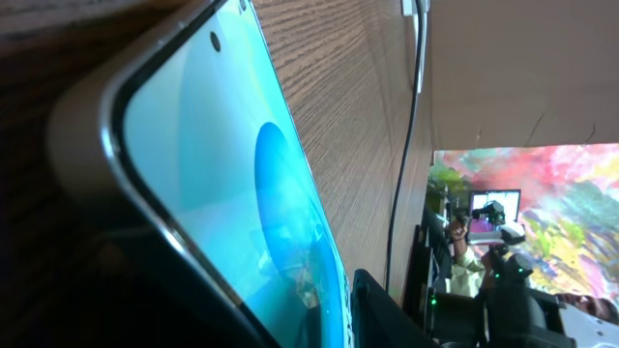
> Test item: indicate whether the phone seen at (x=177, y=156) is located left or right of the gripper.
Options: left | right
left
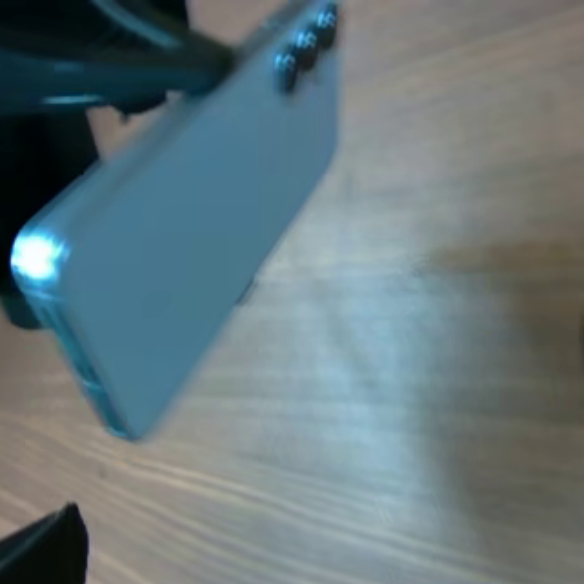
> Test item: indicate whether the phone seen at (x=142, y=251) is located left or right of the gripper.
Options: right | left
left
